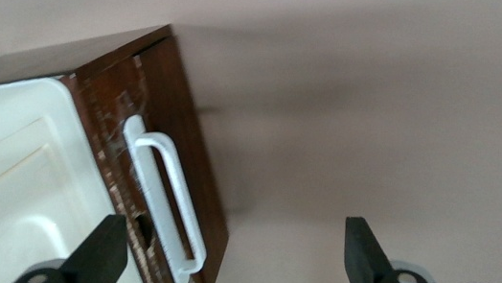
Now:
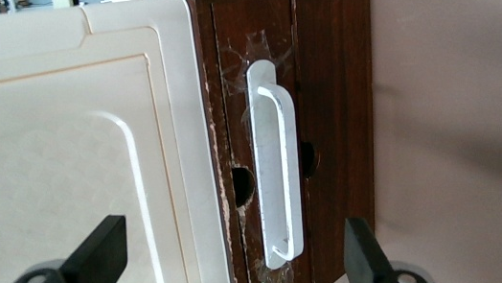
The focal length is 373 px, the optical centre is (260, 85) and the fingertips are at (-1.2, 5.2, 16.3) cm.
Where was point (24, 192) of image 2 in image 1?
out of view
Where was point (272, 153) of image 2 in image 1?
[160, 190]
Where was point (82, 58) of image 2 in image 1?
out of view
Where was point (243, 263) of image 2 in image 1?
out of view
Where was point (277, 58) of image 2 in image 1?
[139, 110]
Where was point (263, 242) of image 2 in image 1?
[171, 269]
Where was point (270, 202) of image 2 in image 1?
[168, 232]
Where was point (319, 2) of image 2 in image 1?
[151, 56]
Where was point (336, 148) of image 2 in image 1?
[190, 168]
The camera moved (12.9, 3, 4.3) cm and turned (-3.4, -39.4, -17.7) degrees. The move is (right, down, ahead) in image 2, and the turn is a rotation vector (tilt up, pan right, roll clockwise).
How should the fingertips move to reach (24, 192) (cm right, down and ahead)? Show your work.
Same point in image 1: out of view, so can't triangulate
Depth: about 23.9 cm
Right of the camera: about -15.3 cm
Down from the camera: about 6.9 cm
Offset = (right, down, depth) - fingertips = (-15.3, 6.9, 23.9) - (-1.2, 5.2, 16.3) = (-14.1, 1.7, 7.6) cm
Between the fingers? no
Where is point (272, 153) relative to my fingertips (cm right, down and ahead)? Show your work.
Same point in image 1: (160, 190)
Lens distortion: small
Corrected for the turn = (160, 190) rotated by (3.4, 39.4, 17.7) degrees = (398, 174)
Disparity in x = 398 - 272 = 126 px
Pixels from centre = 398 - 260 = 138 px
Depth = (focal length * move right - pixels from centre * move ahead) / disparity = (373 * 12.9 - 138 * 4.3) / 126 = (4811.7 - 593.4) / 126 = 4218.3 / 126 = 33.5 cm
Right of the camera = (x - centre x) * depth / focal length = (272 - 260) * 33.5 / 373 = 1.1 cm
Down from the camera = (y - centre y) * depth / focal length = (153 - 85) * 33.5 / 373 = 6.1 cm
Offset = (right, down, depth) - fingertips = (1.1, 6.1, 33.5) - (-1.2, 5.2, 16.3) = (2.3, 0.9, 17.2) cm
Between the fingers? no
